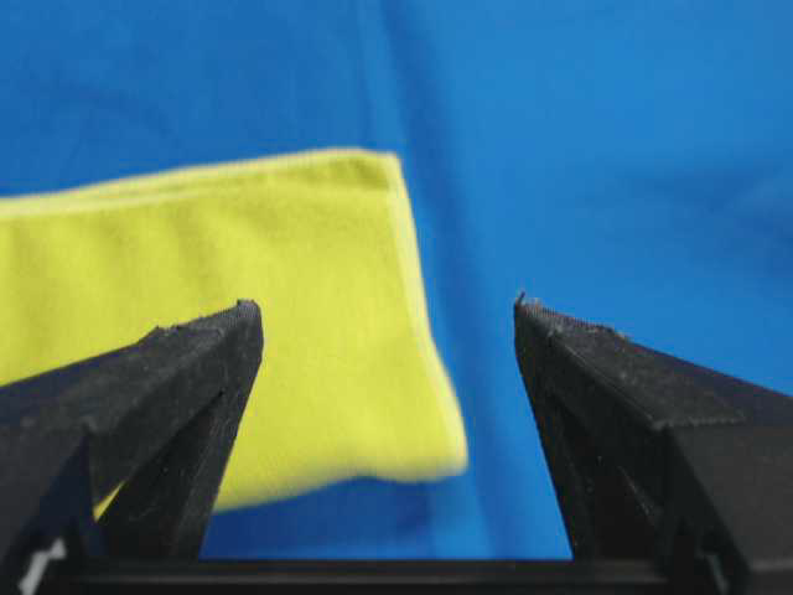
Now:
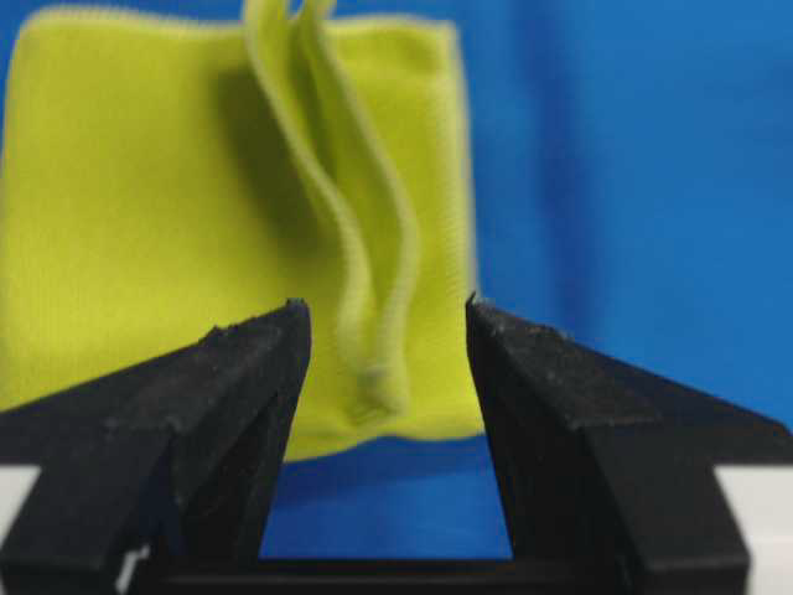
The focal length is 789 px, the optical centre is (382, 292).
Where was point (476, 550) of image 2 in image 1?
out of view
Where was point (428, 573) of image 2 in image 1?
on the gripper
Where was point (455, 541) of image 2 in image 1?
out of view
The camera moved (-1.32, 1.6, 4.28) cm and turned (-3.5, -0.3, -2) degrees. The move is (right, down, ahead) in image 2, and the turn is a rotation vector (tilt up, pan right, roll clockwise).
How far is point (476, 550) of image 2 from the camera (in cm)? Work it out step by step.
Match in image 1: out of view, so can't triangulate
Depth by eye: about 24.7 cm
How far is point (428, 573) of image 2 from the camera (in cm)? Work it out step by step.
Match in image 1: it moves with the camera, so can't triangulate
Depth by eye: about 7.3 cm
